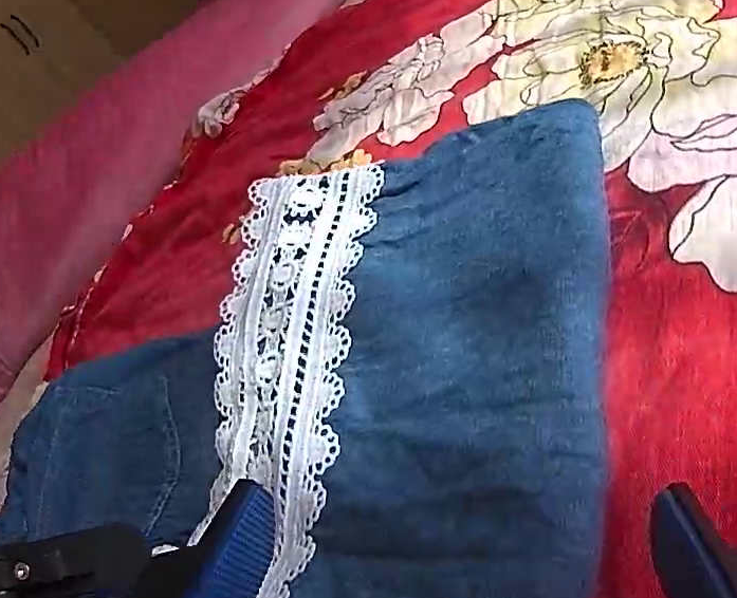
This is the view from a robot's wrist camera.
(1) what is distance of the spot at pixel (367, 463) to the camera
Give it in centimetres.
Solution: ~19.8 cm.
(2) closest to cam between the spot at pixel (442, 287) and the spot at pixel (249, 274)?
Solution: The spot at pixel (442, 287).
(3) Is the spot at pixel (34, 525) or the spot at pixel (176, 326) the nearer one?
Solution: The spot at pixel (34, 525).
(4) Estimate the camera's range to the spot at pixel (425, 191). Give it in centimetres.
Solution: ~25.2 cm.
